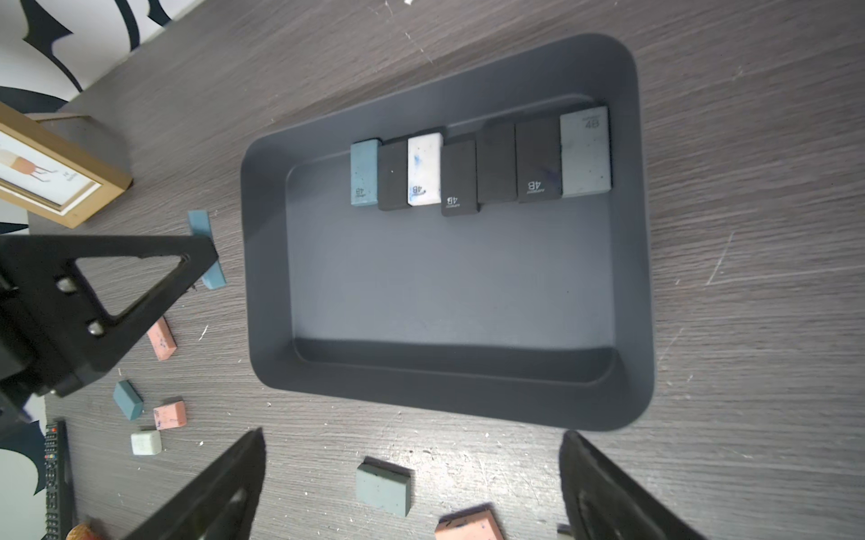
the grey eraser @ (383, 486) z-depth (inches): 9
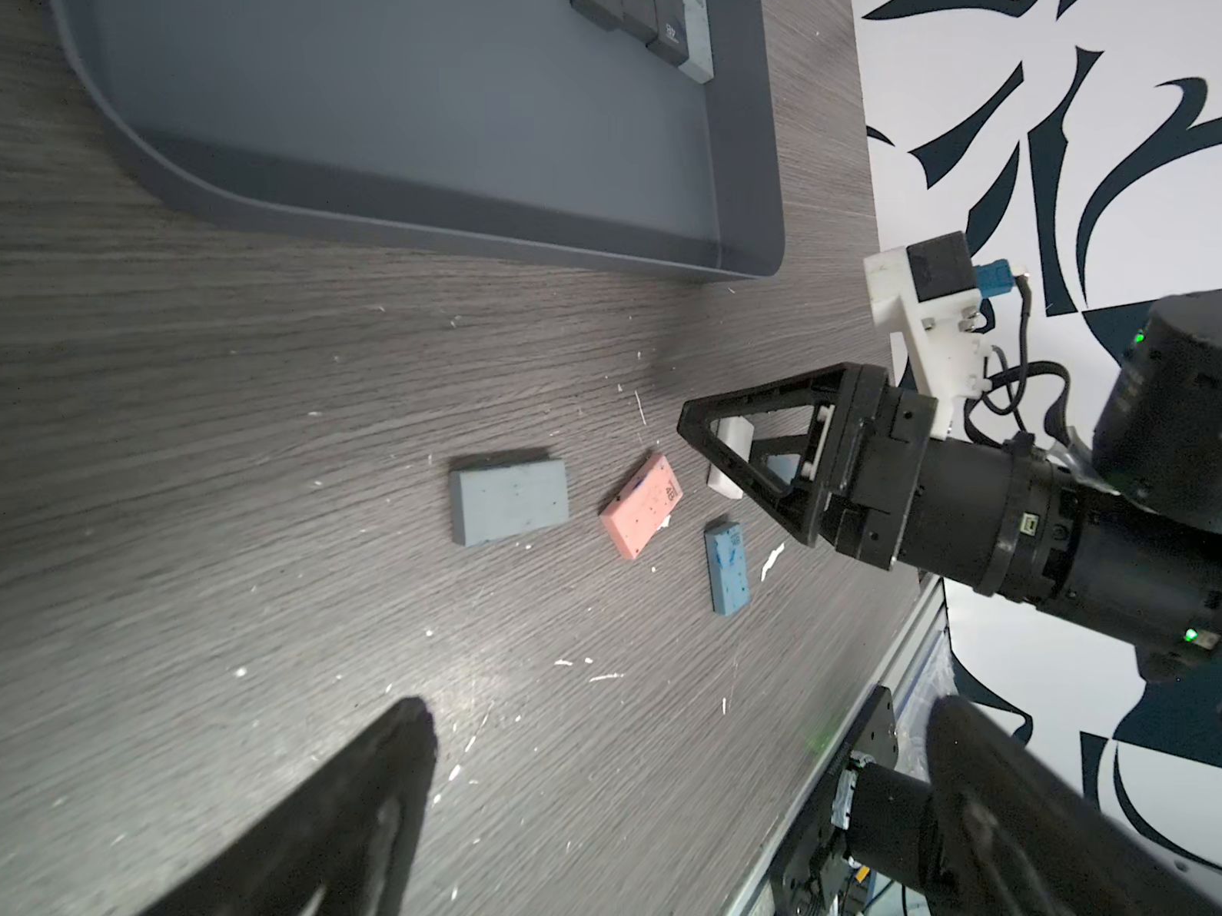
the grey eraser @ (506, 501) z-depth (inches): 8
